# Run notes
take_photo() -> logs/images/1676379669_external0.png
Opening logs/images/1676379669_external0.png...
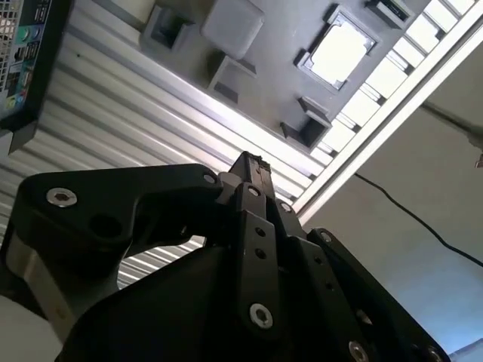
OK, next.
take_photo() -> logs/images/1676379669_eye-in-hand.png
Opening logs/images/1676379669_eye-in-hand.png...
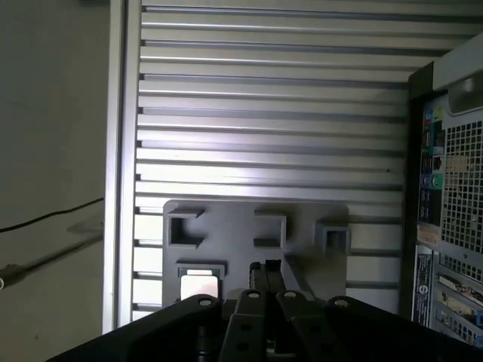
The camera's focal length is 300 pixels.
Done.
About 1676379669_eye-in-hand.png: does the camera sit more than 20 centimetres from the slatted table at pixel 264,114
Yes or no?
Yes
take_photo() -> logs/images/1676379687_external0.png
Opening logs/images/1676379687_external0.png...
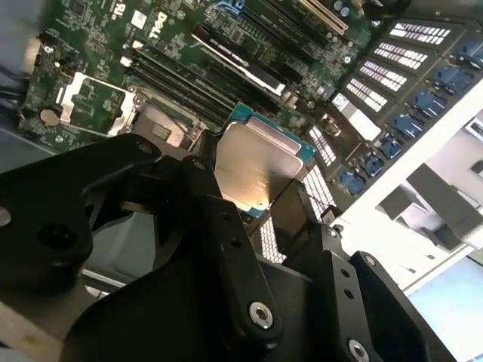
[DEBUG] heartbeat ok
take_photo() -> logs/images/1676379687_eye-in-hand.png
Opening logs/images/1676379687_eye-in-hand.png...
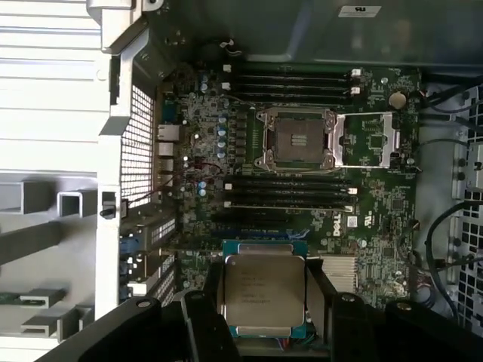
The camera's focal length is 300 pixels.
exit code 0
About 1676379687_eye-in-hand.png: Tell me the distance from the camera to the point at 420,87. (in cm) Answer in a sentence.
The point at 420,87 appears at a camera distance of 35.4 centimetres.
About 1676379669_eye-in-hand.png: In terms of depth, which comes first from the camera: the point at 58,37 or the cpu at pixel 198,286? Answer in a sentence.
Weighing the point at 58,37 against the cpu at pixel 198,286 for camera distance, the nearer is the cpu at pixel 198,286.
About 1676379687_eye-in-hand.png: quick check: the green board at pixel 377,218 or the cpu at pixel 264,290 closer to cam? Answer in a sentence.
Of the green board at pixel 377,218 and the cpu at pixel 264,290, the shallower in depth is the cpu.
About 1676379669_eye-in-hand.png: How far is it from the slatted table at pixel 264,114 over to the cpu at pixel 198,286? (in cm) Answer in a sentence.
Taking depth into account, the slatted table at pixel 264,114 and the cpu at pixel 198,286 are 21.4 centimetres apart.
